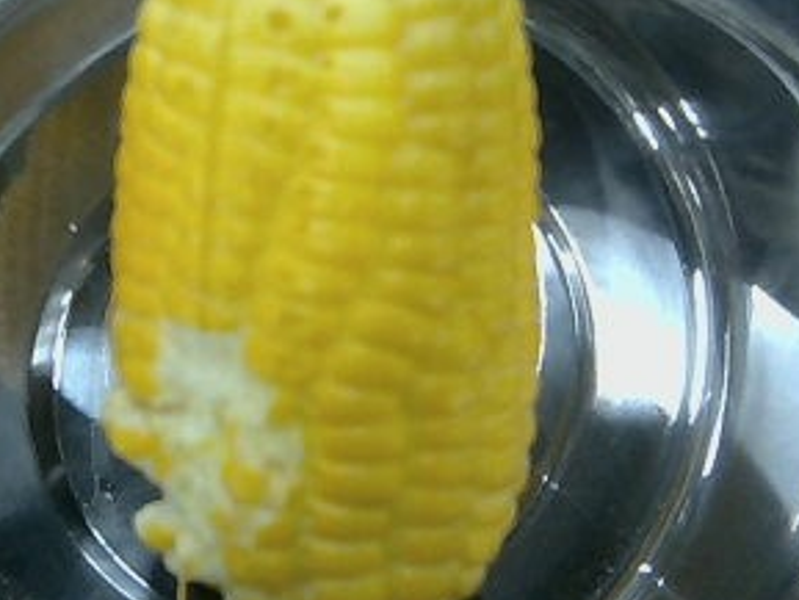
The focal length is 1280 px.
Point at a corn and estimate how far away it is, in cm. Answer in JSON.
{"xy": [330, 300], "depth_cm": 12.2}
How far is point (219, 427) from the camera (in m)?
0.126
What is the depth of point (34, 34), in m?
0.187
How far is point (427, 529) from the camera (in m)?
0.128
